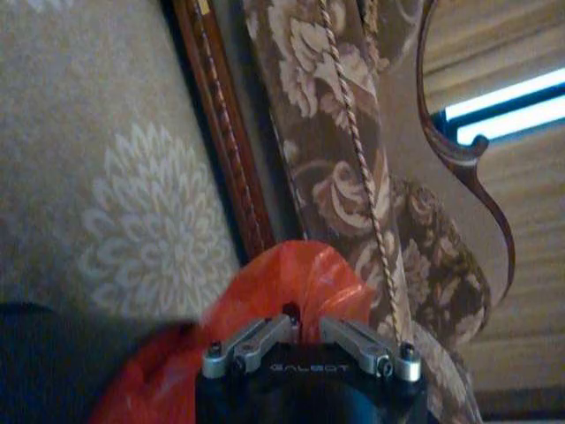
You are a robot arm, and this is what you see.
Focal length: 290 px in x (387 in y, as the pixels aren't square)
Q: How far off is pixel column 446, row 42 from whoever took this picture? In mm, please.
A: 1762mm
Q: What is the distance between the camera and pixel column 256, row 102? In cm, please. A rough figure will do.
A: 68cm
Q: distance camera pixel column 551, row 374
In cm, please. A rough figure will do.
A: 247cm
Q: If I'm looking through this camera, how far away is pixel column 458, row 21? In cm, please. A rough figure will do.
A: 172cm
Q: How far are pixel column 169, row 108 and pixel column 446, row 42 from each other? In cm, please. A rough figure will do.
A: 176cm
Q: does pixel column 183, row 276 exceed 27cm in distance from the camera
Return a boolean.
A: True
